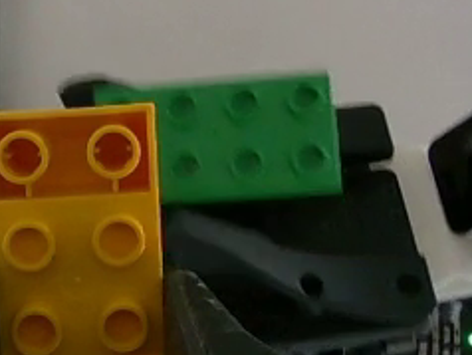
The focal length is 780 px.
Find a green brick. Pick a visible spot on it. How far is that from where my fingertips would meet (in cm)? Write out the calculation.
Where the fingertips would meet: pixel (93, 284), depth ≈ 14.9 cm
Green brick: pixel (240, 139), depth ≈ 22.1 cm
Ahead = object depth - fingertip depth = 22.1 - 14.9 = 7.2 cm
Right of the fingertips ≈ 3.9 cm
Down from the fingertips ≈ -3.3 cm
Total distance = √(ahead² + right² + down²) = √(7.2² + 3.9² + (-3.3)²) = 8.8 cm
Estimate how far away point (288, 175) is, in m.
0.220
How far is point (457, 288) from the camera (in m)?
0.266
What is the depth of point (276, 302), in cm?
24.5
